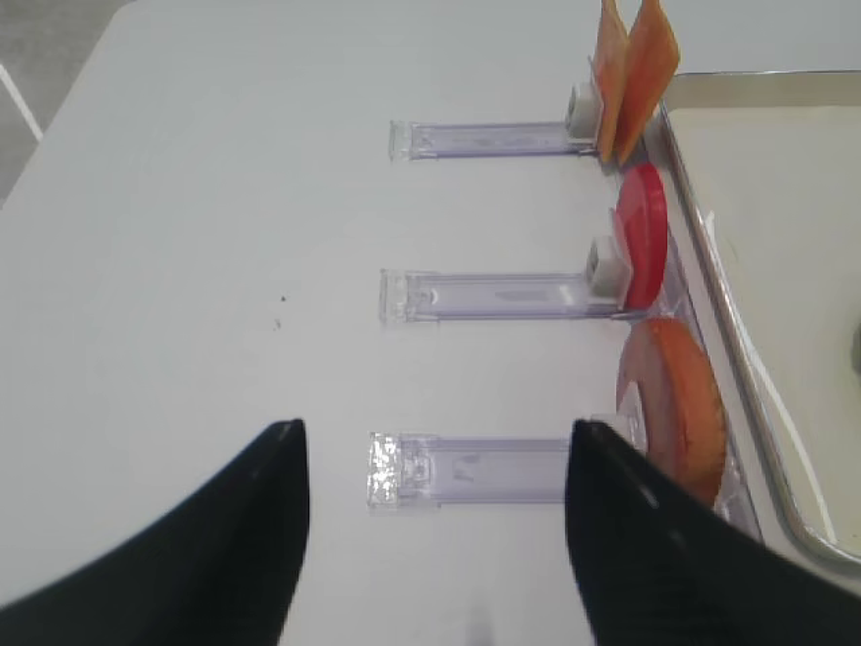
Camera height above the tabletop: 325 mm
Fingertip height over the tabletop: 212 mm
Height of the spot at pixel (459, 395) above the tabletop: 0 mm
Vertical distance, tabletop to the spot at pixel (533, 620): 0 mm
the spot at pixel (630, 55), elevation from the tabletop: 77 mm
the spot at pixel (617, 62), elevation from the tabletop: 76 mm
